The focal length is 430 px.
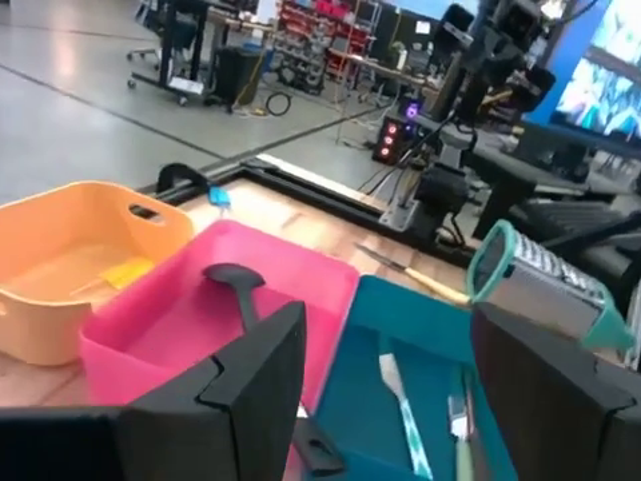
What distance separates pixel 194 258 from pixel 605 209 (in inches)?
47.07

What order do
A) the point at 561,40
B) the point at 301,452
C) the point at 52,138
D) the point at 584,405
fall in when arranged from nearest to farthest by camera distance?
1. the point at 584,405
2. the point at 301,452
3. the point at 561,40
4. the point at 52,138

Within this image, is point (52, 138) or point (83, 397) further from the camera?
point (52, 138)

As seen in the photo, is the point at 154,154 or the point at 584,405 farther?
the point at 154,154

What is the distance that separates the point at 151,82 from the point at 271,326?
4468mm

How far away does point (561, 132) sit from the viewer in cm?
108.2

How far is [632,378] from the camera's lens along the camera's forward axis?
63mm

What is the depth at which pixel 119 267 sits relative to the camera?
502mm

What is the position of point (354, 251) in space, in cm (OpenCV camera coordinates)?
(5.9, 1.9, 73.7)

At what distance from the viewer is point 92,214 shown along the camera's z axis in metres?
0.513

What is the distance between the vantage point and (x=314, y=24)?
4.473 meters

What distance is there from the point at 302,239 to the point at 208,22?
3811 mm

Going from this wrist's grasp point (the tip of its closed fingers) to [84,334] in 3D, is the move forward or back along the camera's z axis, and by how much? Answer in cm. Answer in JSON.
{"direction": "forward", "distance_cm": 21.8}

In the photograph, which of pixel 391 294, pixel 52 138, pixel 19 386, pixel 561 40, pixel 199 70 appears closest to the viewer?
pixel 19 386

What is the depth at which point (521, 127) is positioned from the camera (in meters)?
1.019

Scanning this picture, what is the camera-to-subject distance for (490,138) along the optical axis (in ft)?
4.399

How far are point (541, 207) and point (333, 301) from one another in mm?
674

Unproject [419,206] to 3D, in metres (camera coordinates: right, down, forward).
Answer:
(0.189, -0.064, 0.810)

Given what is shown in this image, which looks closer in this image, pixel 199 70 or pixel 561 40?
pixel 561 40

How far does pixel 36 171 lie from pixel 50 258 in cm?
224.4

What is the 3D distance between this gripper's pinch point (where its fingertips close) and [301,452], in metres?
0.201

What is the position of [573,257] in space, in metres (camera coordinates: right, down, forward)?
(0.527, 0.035, 0.861)

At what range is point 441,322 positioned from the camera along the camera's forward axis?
51.6 centimetres

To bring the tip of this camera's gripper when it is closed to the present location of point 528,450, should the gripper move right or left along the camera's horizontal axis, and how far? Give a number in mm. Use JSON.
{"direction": "right", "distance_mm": 21}

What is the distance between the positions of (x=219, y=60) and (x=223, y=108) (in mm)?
417

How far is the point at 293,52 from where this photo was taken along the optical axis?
459.7 centimetres

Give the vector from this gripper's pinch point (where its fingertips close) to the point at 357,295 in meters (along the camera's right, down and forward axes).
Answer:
(0.028, 0.048, 0.424)
